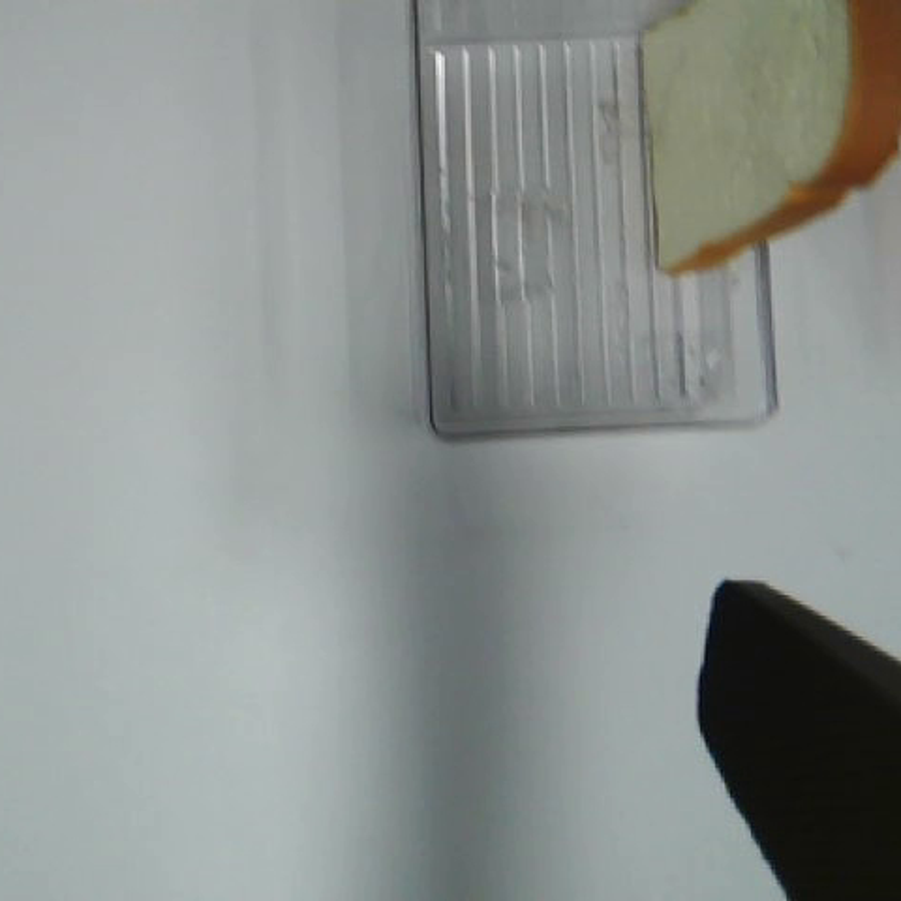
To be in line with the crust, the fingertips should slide 6 in to the right.
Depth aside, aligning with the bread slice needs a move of 6 in to the right and 2 in up.
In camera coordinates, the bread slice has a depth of 12 in.
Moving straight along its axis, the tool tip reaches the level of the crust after 7 in.
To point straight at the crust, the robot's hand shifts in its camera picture up.
